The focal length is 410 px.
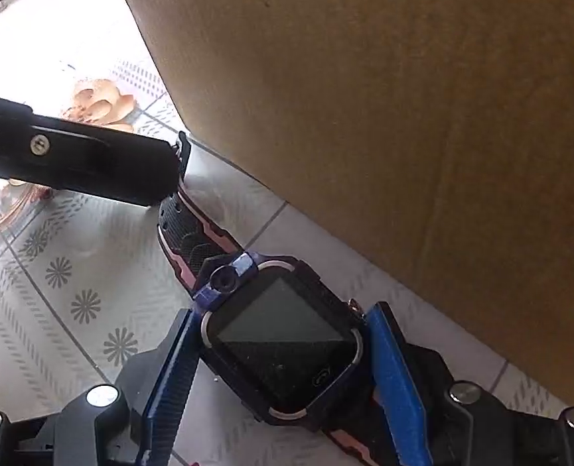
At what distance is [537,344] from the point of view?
109 mm

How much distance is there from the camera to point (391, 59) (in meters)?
0.073

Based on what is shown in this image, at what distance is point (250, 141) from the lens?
0.153m

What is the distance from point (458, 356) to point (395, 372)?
0.054 metres

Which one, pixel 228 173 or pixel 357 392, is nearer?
pixel 357 392

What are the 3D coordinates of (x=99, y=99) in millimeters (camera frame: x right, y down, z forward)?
(-116, -82, 225)

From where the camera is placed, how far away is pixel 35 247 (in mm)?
183

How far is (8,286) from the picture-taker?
17.4cm

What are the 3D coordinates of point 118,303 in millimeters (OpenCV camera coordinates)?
(-72, 31, 164)

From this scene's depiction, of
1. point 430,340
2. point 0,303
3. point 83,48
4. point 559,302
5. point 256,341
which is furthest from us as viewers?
point 83,48

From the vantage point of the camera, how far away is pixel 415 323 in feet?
0.472

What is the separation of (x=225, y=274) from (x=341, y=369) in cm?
4.6

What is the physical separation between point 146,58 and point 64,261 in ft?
0.476

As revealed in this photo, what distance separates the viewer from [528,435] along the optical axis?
0.233 ft

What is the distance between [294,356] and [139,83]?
0.196 metres

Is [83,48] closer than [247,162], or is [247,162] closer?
[247,162]

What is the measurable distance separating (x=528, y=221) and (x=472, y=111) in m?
0.029

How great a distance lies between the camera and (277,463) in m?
0.127

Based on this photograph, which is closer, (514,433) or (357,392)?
(514,433)

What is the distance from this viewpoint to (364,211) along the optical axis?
0.131 metres

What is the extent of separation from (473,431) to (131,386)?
7.7cm

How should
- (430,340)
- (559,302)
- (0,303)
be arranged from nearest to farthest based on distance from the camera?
(559,302) → (430,340) → (0,303)

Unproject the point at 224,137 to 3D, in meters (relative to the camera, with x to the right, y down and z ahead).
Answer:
(-0.027, -0.041, 0.171)
